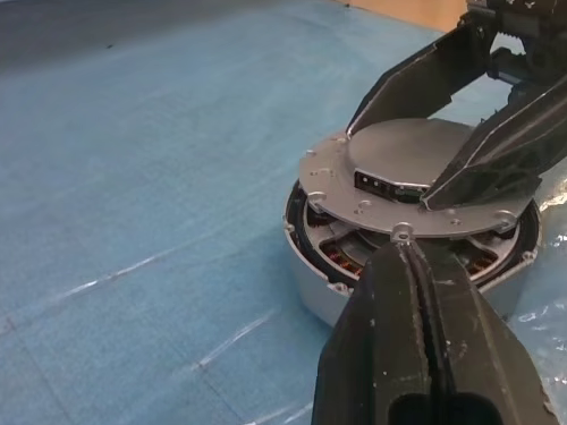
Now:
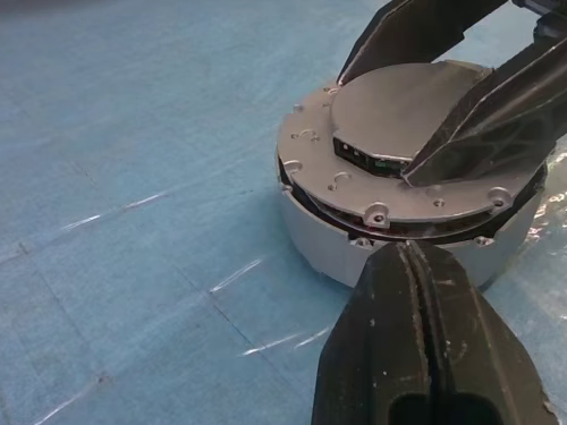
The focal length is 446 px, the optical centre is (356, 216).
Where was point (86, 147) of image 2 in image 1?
[76, 211]
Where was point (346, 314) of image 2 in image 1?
on the gripper
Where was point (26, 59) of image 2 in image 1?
[17, 118]
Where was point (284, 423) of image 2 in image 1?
out of view
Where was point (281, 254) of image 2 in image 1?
[270, 321]
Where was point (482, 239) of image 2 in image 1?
hidden
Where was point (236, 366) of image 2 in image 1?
out of view
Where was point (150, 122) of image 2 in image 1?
[139, 182]
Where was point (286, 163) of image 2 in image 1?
moved
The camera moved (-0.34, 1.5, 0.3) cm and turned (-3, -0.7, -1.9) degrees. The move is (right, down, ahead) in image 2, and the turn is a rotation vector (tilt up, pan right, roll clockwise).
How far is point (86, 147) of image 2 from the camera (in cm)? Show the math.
Match in image 1: (76, 211)
Lens distortion: too large to triangulate
Estimated depth ≈ 20.9 cm
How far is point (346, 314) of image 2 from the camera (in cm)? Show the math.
Match in image 1: it moves with the camera, so can't triangulate
Estimated depth ≈ 7.2 cm
